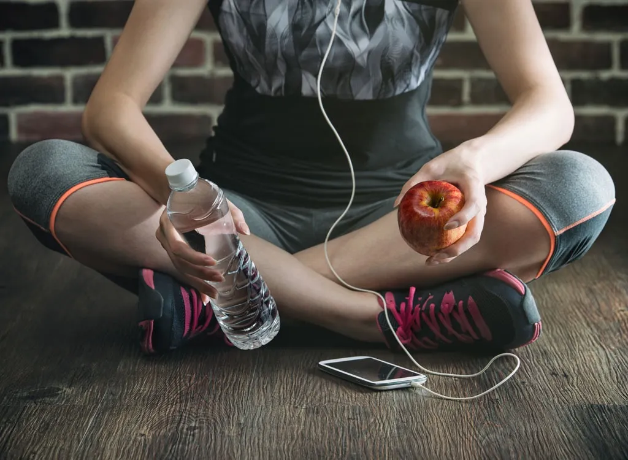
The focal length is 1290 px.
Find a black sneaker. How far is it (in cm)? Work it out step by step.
Position in the image: (463, 314)
Edges: (377, 321), (537, 310)
Span in the image = sqrt((537 - 377)^2 + (321 - 310)^2) = 160 px
Physical span: about 18.7 cm
Distance = focal length * physical span / span in the image = 1290 * 18.7 / 160 = 150.8 cm
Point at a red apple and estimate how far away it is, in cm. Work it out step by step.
Position in the image: (430, 216)
Edges: (419, 253), (440, 180)
Span in the image = sqrt((440 - 419)^2 + (253 - 180)^2) = 76 px
Physical span: about 8.2 cm
Distance = focal length * physical span / span in the image = 1290 * 8.2 / 76 = 139.2 cm
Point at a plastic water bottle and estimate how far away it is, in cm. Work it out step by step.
Position in the image: (230, 257)
Edges: (177, 161), (264, 343)
Span in the image = sqrt((264 - 177)^2 + (343 - 161)^2) = 202 px
Physical span: about 23.5 cm
Distance = focal length * physical span / span in the image = 1290 * 23.5 / 202 = 150.1 cm
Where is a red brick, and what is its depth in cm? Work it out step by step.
Position in the image: (57, 51)
Edges: (12, 53), (104, 50)
Span in the image = sqrt((104 - 12)^2 + (53 - 50)^2) = 92 px
Physical span: about 19.2 cm
Distance = focal length * physical span / span in the image = 1290 * 19.2 / 92 = 269.2 cm
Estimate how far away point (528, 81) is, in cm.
154.3
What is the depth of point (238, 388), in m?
1.44
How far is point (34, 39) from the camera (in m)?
2.69
